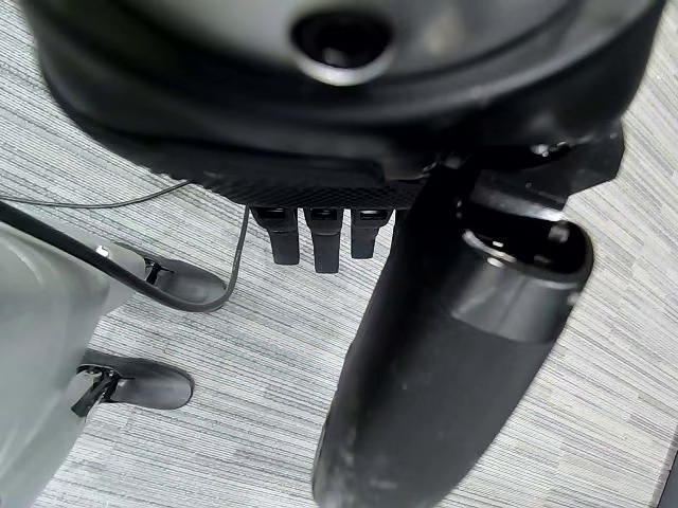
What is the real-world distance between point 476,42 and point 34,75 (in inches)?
27.26

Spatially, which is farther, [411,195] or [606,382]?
[606,382]

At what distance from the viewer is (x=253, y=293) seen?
575mm

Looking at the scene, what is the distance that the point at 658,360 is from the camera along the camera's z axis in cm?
94.1

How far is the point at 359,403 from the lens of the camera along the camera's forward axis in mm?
70

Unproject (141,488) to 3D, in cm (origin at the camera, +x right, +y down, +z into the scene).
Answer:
(-35.1, 36.4, 53.4)

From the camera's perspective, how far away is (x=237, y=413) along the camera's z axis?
1.893ft

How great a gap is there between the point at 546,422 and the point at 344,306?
610mm

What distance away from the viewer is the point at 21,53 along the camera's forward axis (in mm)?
464

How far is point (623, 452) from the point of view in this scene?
2.999ft

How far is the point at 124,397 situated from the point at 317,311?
1.077 ft

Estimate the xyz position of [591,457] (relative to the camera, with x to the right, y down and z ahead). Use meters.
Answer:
(0.634, 0.514, 0.876)

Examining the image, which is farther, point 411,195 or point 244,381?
point 244,381

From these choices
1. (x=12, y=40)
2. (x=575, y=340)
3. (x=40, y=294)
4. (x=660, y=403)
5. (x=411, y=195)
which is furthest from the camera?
(x=660, y=403)

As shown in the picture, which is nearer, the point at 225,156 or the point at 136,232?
the point at 225,156

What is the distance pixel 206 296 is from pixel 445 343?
549 mm

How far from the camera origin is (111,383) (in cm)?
49.4

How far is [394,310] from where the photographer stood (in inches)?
2.54

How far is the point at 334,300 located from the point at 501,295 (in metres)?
0.580

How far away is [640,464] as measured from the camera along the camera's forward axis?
94.1cm

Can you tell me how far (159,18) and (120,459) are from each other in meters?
0.687

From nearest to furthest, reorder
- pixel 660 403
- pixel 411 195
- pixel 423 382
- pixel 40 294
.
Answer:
pixel 423 382
pixel 411 195
pixel 40 294
pixel 660 403

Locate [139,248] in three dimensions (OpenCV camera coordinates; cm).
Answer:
(-34.3, -2.9, 51.8)
